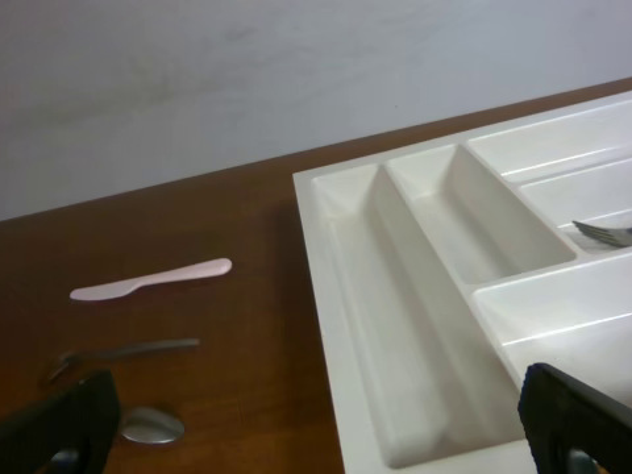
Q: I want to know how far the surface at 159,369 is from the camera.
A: 33.2 cm
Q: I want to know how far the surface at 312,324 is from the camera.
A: 33.5 cm
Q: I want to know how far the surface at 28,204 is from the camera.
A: 62.0 cm
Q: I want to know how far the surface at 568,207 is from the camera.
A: 36.0 cm
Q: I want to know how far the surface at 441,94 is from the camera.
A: 58.2 cm
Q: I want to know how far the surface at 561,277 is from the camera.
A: 26.4 cm
